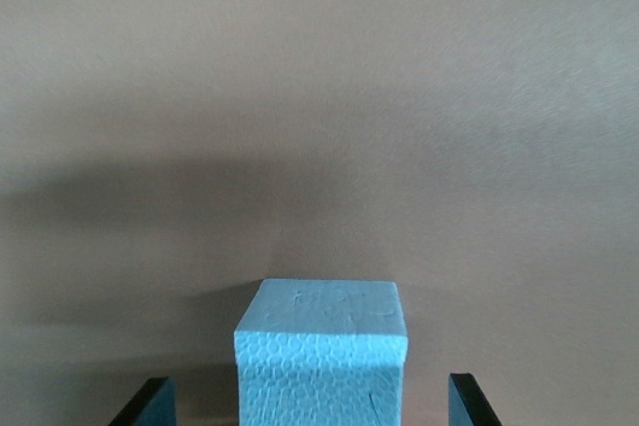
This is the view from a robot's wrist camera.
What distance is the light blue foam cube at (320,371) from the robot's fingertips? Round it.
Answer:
It's 0.01 m.
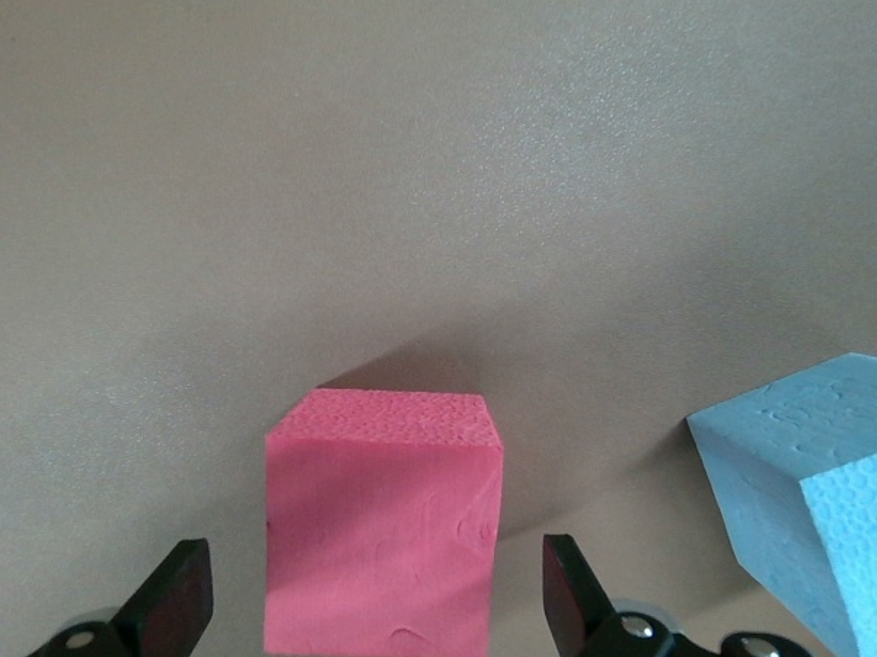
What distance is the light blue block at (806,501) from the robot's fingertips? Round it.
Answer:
It's 0.11 m.
